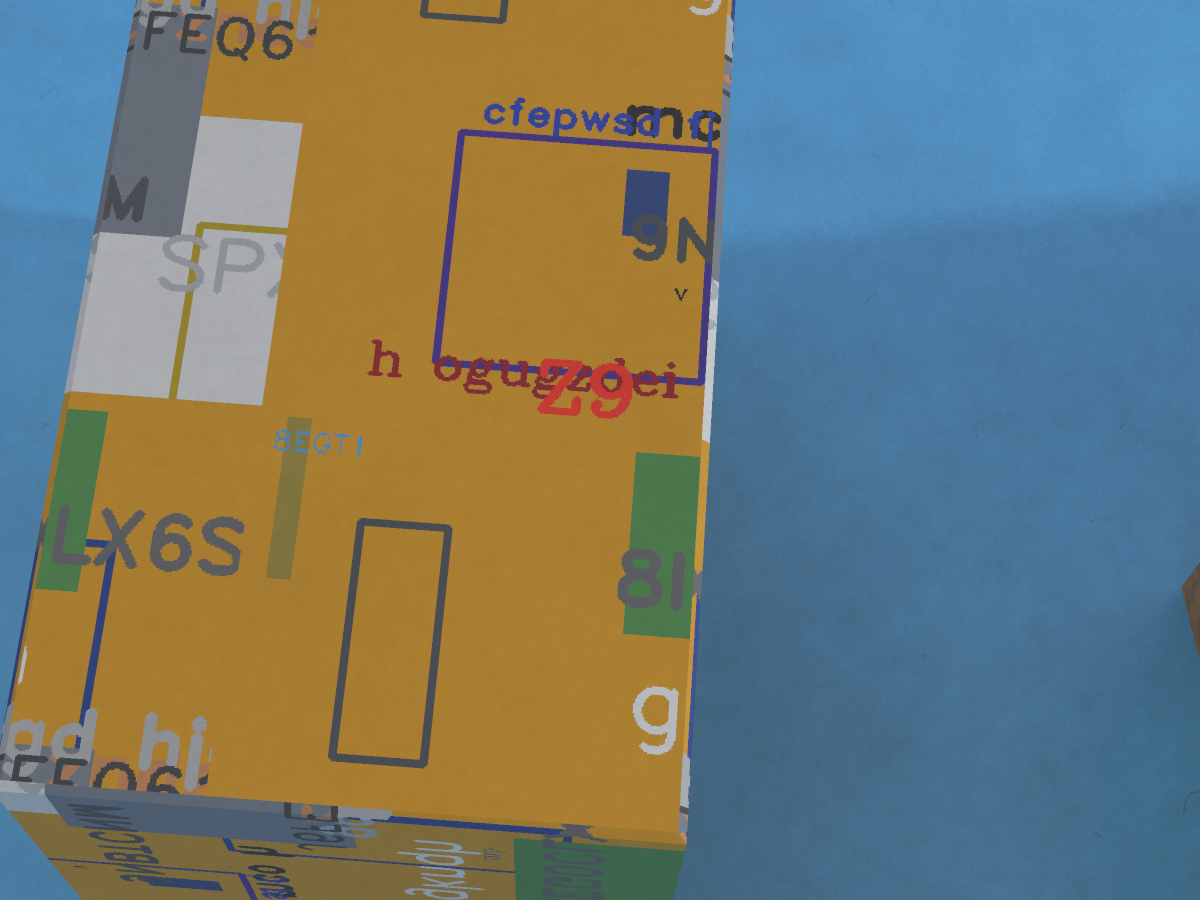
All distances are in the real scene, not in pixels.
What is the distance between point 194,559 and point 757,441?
245 mm

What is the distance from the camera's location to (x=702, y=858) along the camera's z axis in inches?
16.15

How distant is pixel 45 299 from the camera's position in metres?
0.451

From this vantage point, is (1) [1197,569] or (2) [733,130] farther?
(2) [733,130]

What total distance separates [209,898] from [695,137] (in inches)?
3.59

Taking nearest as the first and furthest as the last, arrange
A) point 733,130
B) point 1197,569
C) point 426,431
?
point 426,431
point 1197,569
point 733,130

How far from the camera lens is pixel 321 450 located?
8.34 inches

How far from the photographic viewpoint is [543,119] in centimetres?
22.7

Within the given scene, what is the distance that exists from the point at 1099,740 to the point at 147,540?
255 millimetres

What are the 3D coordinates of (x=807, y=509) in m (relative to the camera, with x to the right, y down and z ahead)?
(0.040, 0.011, 0.438)

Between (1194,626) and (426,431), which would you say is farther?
(1194,626)

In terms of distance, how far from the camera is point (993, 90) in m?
0.476

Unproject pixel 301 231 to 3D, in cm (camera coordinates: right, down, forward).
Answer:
(-2.9, -2.1, 22.1)

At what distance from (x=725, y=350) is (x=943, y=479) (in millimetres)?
49

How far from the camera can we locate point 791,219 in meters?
0.463

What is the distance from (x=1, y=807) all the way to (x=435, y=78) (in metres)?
0.227

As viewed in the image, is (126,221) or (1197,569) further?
(1197,569)

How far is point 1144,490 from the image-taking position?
0.441 metres

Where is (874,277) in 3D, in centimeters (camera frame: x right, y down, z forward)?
(5.5, -3.4, 45.8)

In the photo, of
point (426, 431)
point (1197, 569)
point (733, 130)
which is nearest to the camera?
point (426, 431)

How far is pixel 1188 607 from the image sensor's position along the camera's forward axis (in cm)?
43.0

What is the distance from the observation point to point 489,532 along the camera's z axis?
209 millimetres

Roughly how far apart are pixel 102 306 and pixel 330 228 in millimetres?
23
